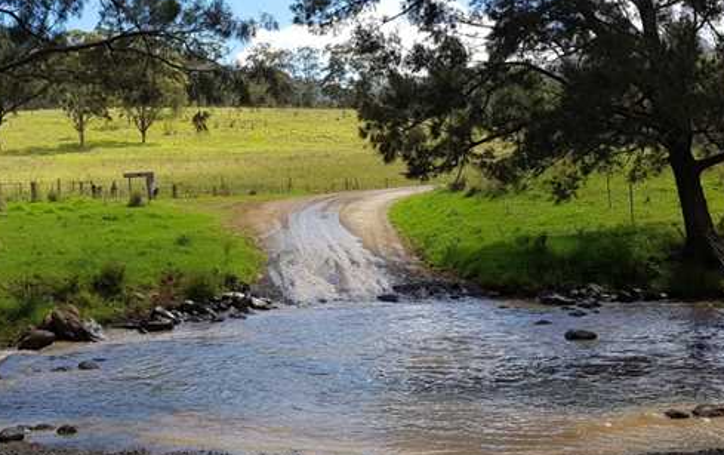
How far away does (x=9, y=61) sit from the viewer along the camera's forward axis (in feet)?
65.0

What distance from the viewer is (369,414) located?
13.7 metres

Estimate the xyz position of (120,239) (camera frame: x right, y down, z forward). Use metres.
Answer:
(-7.85, 0.40, 29.96)

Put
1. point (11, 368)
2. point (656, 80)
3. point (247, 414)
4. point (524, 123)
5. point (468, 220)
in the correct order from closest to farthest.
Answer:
1. point (247, 414)
2. point (11, 368)
3. point (656, 80)
4. point (524, 123)
5. point (468, 220)

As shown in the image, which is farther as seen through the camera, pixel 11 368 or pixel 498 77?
pixel 498 77

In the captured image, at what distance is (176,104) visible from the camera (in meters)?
22.2

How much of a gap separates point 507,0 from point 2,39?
12733 millimetres

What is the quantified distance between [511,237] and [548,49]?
28.1 ft

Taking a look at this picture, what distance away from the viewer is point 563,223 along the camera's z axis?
1312 inches

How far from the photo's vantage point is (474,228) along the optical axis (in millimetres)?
33292

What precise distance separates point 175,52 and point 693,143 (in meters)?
15.5

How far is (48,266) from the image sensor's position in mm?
25034

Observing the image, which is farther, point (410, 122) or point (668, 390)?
point (410, 122)

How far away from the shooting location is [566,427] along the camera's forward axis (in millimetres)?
12833

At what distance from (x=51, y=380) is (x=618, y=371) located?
991cm

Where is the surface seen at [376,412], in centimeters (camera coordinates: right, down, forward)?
(20, 266, 1382)

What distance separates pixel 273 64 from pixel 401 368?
6.54 meters

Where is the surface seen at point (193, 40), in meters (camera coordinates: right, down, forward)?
(-3.50, -3.88, 19.03)

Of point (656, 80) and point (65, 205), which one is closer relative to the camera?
point (656, 80)

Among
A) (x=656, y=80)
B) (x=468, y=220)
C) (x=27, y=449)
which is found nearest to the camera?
(x=27, y=449)

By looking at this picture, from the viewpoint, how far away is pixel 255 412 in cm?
1403

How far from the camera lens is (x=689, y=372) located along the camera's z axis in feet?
53.8

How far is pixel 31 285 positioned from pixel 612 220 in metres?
19.7
